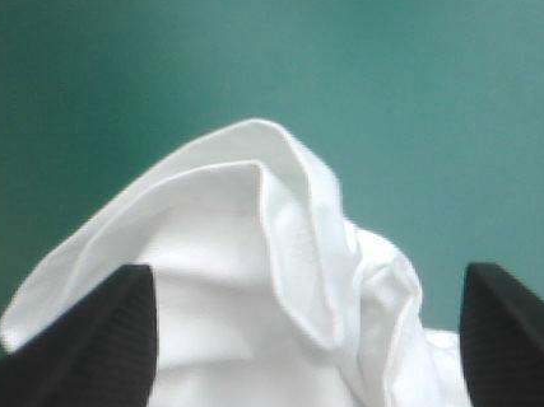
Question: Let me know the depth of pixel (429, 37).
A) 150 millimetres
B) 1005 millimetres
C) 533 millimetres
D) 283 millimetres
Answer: D)

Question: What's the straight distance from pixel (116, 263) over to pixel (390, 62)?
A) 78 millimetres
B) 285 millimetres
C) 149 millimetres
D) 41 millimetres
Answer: C)

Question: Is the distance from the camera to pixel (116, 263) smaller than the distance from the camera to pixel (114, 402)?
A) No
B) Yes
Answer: A)

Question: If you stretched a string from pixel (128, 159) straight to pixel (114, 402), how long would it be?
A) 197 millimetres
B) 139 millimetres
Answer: A)

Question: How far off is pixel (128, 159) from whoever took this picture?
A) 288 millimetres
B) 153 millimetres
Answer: A)

